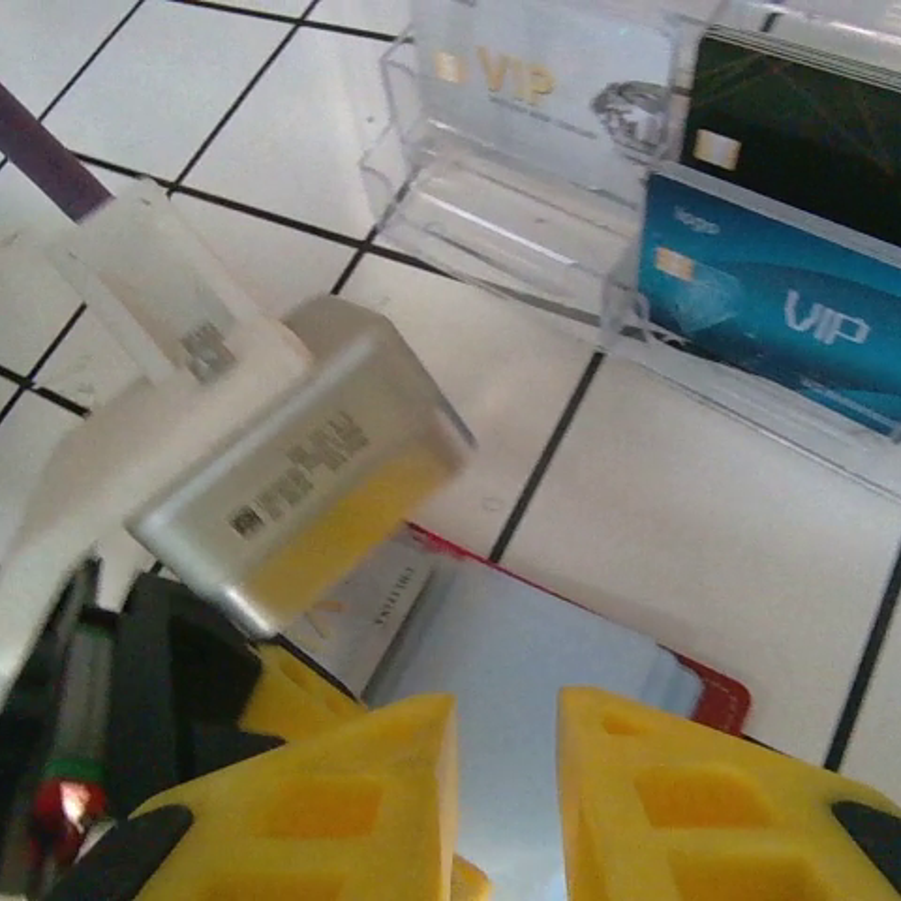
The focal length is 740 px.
**Suppose the pale printed card at 380,605 gets carried past the blue VIP card at 808,320 to its far side. Would it go left or right across the image?
(A) left
(B) right**
B

**From the camera's view, the black card at 883,158 is on which side of the pale printed card at 380,605: right or left?
(A) right
(B) left**
A

**In the camera image, if the gripper moves a little to the left, is it moving toward or away from the blue VIP card at 808,320?
(A) toward
(B) away from**
B

**With y growing downward, would a filter keeping objects whose y is greater than the y of the pale printed card at 380,605 keep the blue VIP card at 808,320?
(A) no
(B) yes**
A

